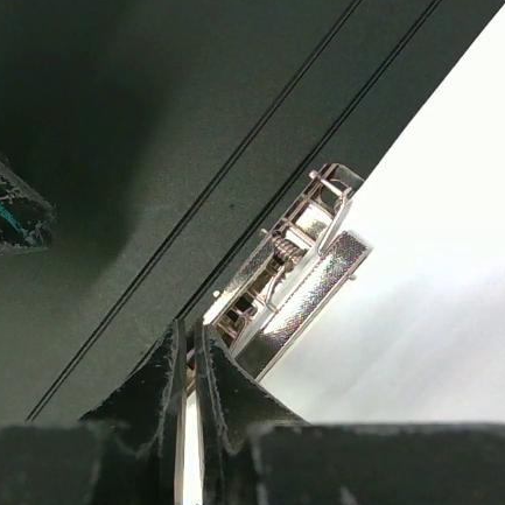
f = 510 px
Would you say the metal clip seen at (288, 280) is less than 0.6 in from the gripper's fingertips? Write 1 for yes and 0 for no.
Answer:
0
